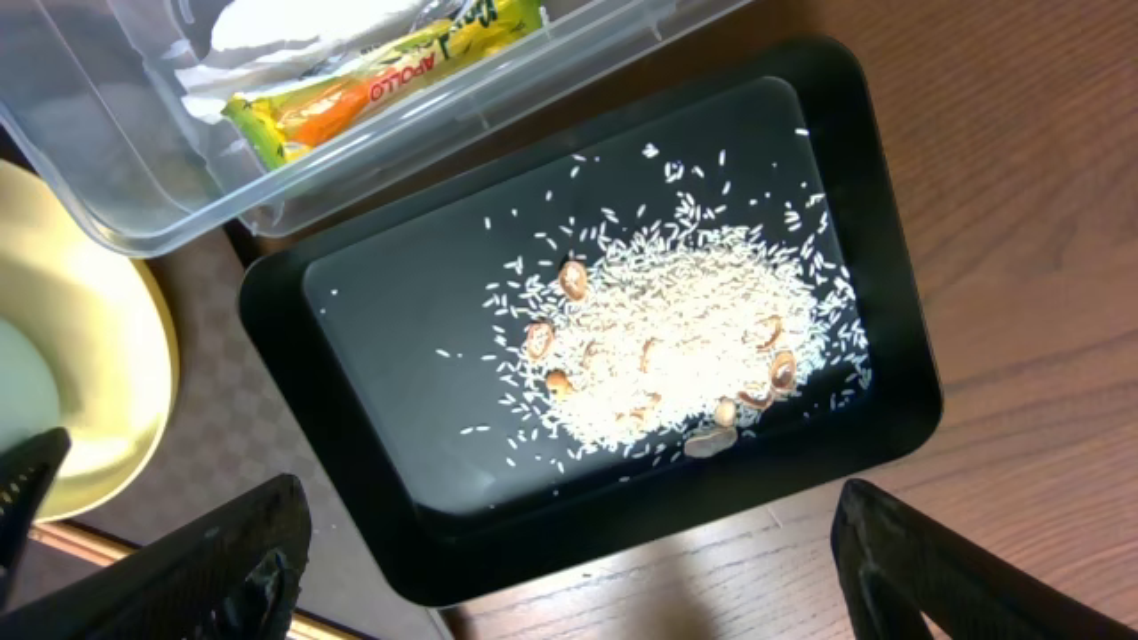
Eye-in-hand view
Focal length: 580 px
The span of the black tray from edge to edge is 0.19 meters.
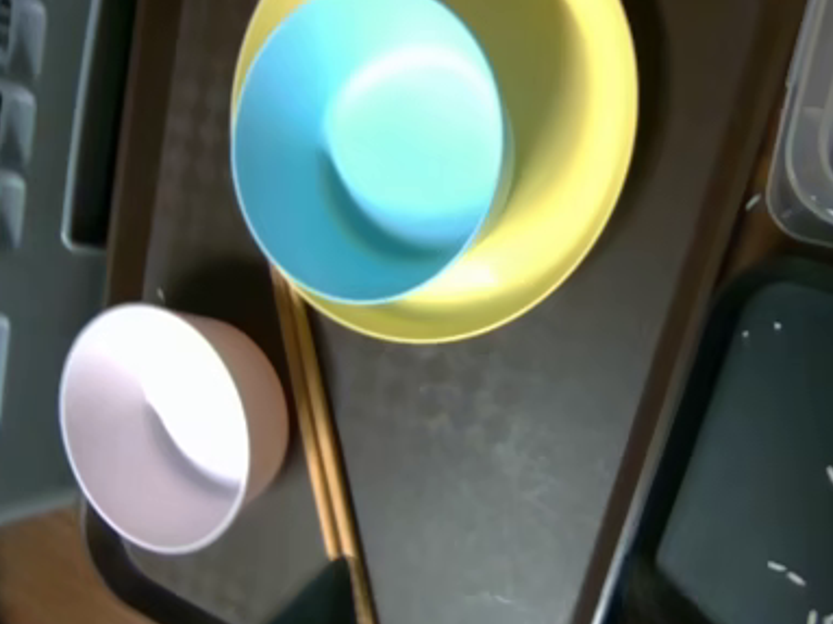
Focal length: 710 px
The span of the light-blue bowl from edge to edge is 0.12 meters.
